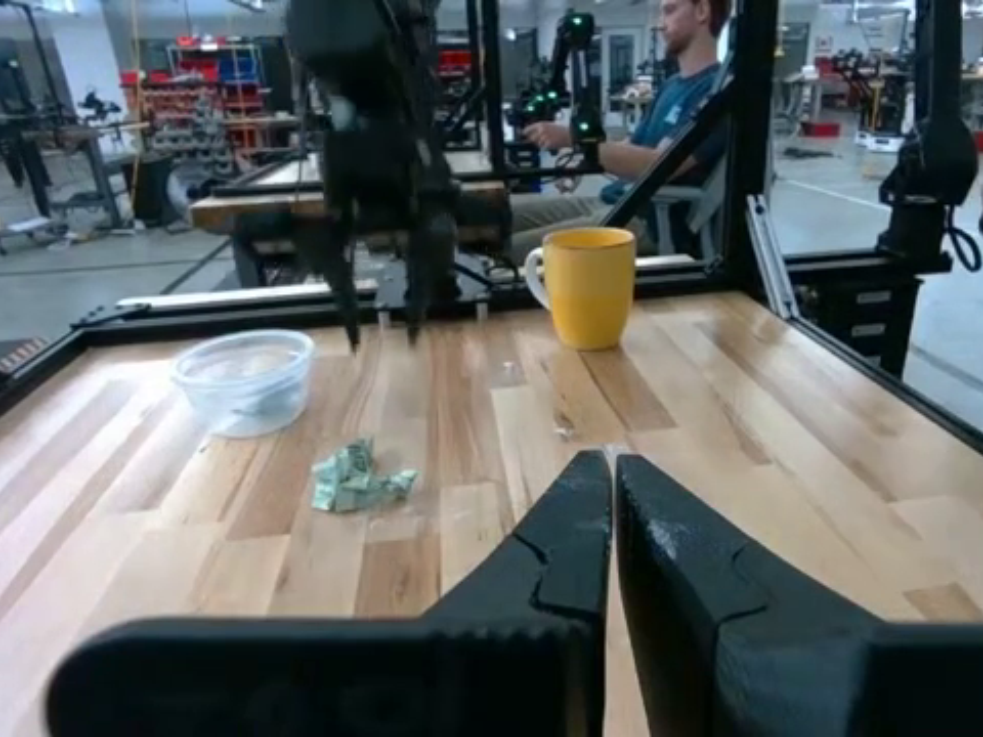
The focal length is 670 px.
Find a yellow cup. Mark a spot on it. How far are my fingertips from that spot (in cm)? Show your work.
Where the fingertips would meet: pixel (620, 491), depth ≈ 11.0 cm
Yellow cup: pixel (582, 293), depth ≈ 60.4 cm
Forward = object depth - fingertip depth = 60.4 - 11.0 = 49.4 cm
Right of the fingertips ≈ 1.2 cm
Down from the fingertips ≈ -9.3 cm
Straight-line distance = √(forward² + right² + down²) = √(49.4² + 1.2² + (-9.3)²) = 50.3 cm
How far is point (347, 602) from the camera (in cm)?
33.7
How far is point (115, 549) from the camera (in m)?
0.382
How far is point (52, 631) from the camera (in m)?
0.325
